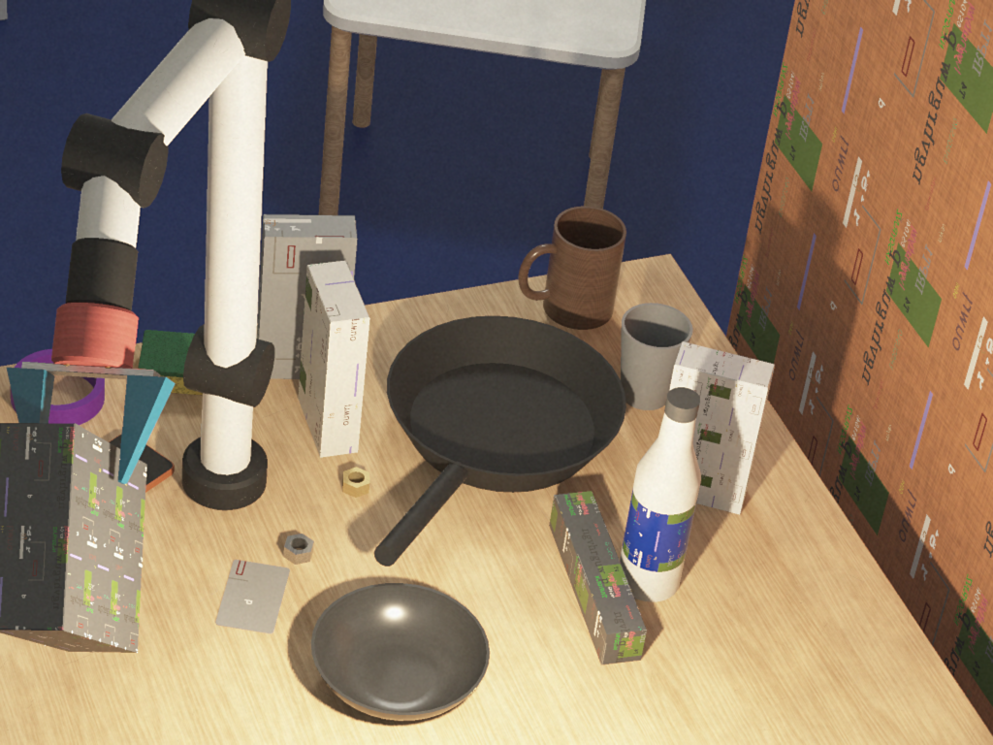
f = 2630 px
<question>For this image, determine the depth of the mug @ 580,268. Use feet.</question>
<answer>Roughly 8.9ft from the viewpoint.</answer>
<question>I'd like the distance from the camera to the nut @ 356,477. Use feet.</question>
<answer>Depth: 8.4ft.</answer>
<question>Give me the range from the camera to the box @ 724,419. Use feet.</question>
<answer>Looks like 8.3ft.</answer>
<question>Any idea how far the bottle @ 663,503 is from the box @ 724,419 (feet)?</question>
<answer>Best guess: 0.5ft.</answer>
